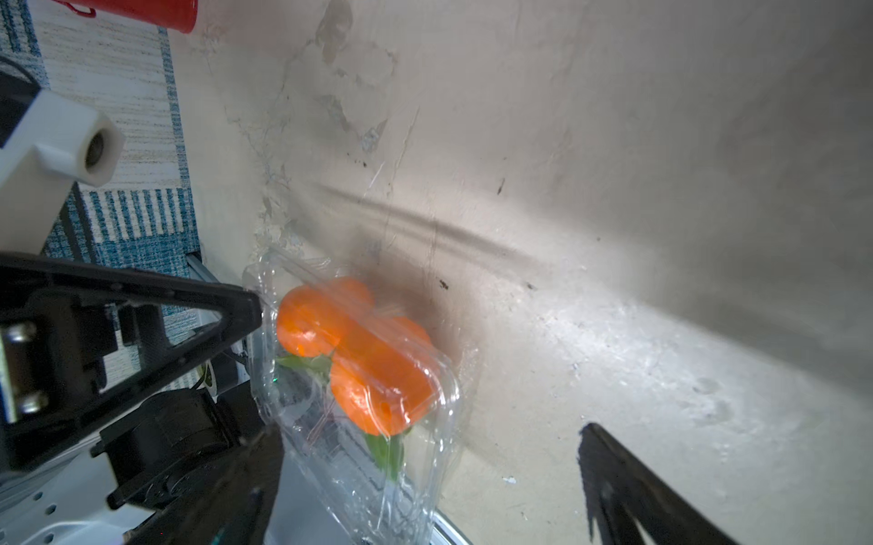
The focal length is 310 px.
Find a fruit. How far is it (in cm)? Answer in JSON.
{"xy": [383, 390], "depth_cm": 15.6}
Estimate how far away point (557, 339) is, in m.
0.154
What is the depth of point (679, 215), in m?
0.114
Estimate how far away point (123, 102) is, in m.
0.405
